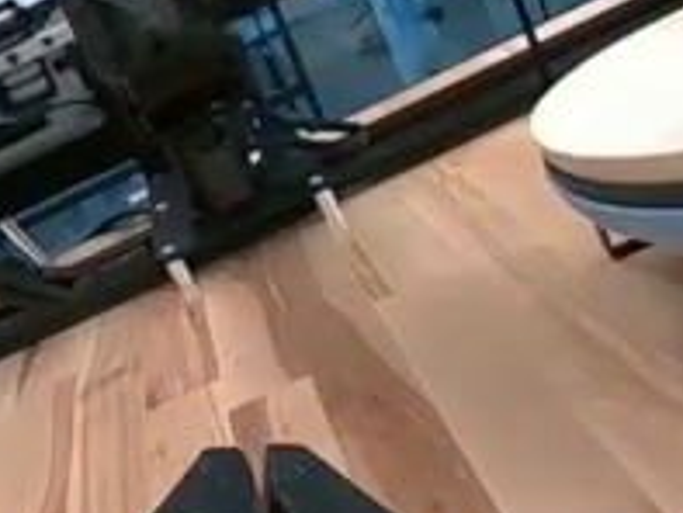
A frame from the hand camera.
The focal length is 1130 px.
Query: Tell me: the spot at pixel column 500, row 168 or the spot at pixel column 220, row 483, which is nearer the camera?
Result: spot at pixel column 220, row 483
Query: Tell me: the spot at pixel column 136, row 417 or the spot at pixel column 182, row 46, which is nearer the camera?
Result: spot at pixel column 136, row 417
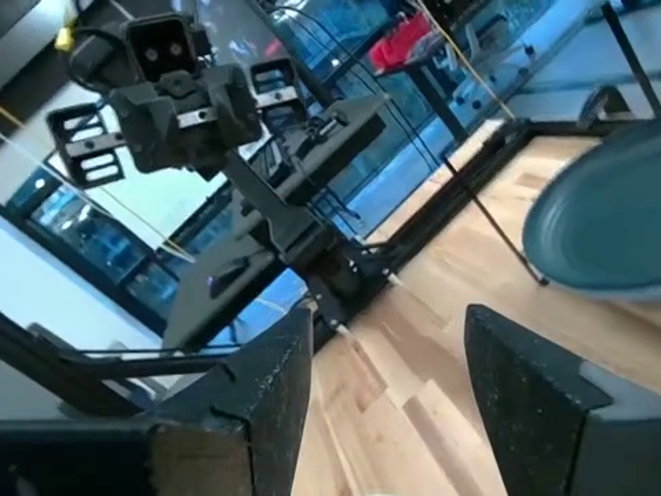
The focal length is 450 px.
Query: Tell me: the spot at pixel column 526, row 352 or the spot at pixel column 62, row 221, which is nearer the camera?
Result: spot at pixel column 526, row 352
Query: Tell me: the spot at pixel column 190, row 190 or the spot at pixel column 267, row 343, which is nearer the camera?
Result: spot at pixel column 267, row 343
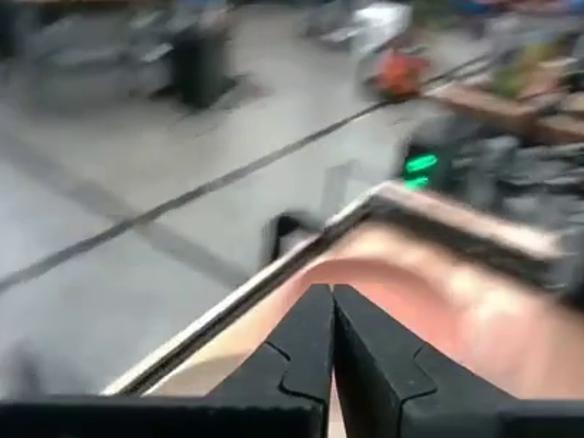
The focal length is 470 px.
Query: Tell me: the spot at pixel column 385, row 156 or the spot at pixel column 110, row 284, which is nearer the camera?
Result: spot at pixel column 110, row 284
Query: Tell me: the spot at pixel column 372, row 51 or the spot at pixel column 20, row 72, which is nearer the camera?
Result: spot at pixel column 20, row 72
